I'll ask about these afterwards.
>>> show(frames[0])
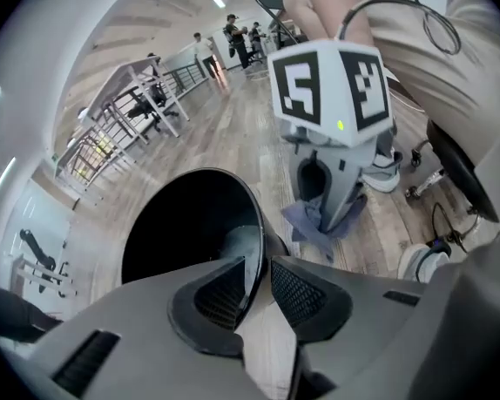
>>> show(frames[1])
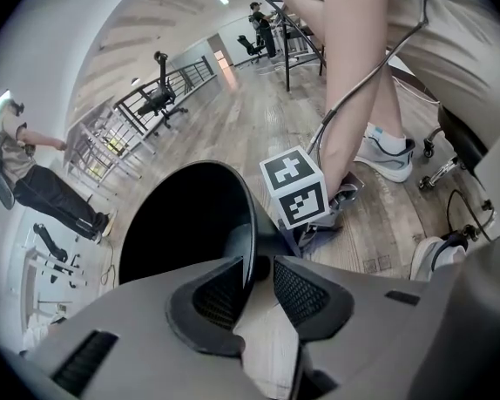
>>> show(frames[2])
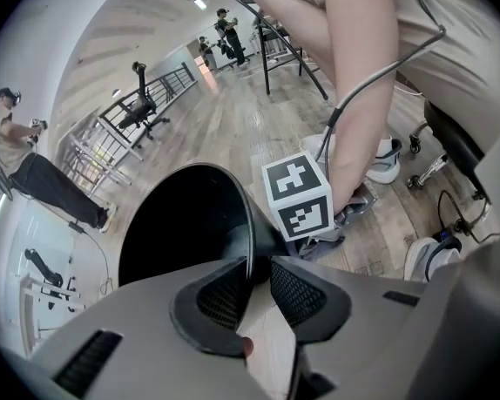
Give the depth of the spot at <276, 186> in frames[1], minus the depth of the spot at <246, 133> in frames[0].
-20.3 inches.

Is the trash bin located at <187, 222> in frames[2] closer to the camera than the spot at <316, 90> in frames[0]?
No.

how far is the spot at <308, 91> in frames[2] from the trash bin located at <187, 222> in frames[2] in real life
Around 37.2 inches.

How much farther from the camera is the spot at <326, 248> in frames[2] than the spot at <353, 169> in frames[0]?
6.5 inches.

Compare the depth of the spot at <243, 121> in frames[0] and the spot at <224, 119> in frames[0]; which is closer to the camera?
The spot at <243, 121> in frames[0].

